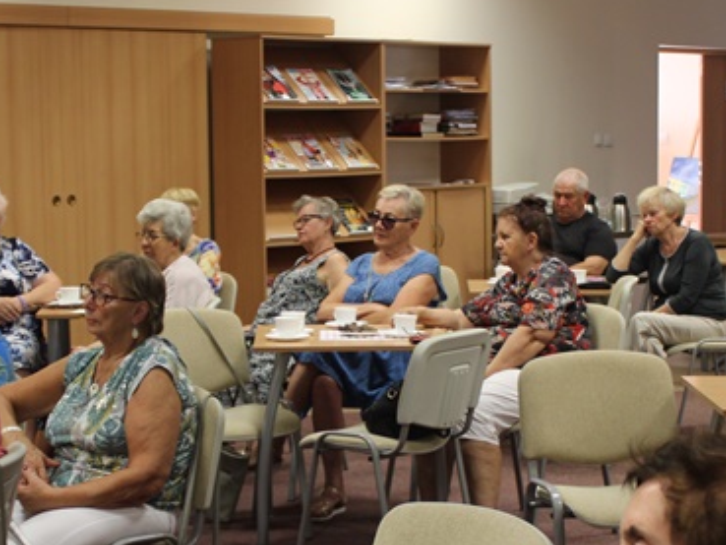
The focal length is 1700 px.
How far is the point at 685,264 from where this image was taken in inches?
361

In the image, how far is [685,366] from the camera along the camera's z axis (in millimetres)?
11483

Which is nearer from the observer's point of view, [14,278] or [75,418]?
[75,418]

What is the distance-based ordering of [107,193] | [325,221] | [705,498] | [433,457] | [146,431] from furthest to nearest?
[107,193], [325,221], [433,457], [146,431], [705,498]

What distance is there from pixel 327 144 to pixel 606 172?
363cm

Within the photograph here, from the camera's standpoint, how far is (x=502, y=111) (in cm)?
1300

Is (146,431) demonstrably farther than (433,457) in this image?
No

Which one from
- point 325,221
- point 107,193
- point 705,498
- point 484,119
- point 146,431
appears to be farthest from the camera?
point 484,119

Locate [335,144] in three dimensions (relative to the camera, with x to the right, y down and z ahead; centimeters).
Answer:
(-18, -83, 1117)

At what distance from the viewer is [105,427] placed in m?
4.54

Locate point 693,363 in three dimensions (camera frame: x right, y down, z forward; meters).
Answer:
(2.11, 0.58, 11.01)

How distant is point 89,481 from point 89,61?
5.59 meters

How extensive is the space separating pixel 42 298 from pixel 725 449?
5.98 m

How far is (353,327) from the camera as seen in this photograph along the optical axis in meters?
6.85

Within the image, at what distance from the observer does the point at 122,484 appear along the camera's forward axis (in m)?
4.41

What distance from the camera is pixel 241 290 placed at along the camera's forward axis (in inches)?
418

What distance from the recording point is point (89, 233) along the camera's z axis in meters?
9.79

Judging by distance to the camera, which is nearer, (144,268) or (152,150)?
(144,268)

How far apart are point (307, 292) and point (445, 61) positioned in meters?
4.91

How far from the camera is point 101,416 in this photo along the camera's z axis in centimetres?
457

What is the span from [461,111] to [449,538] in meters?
8.99

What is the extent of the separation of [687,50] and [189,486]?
36.6ft

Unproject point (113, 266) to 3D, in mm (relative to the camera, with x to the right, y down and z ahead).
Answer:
(-674, -16, 4561)
